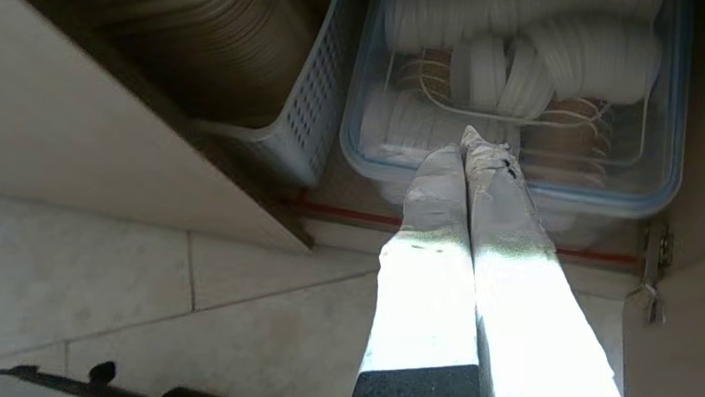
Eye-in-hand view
(1) Range to the spot at pixel (673, 306)?
A. 453 mm B. 299 mm
Solution: A
(2) From the camera's point of view, is the spot at pixel (699, 191) or the spot at pixel (295, 23) farther away?
A. the spot at pixel (699, 191) B. the spot at pixel (295, 23)
Solution: B
(3) Which is the more faraway one, the spot at pixel (672, 63) or the spot at pixel (124, 283)?
A. the spot at pixel (124, 283) B. the spot at pixel (672, 63)
Solution: A
(4) Which is at less depth: the spot at pixel (639, 196) or the spot at pixel (342, 281)?
A. the spot at pixel (639, 196) B. the spot at pixel (342, 281)
Solution: A
(5) For the log: distance between the spot at pixel (295, 23) and the spot at pixel (699, 191)?
A. 413 mm B. 689 mm C. 1150 mm D. 248 mm
Solution: A
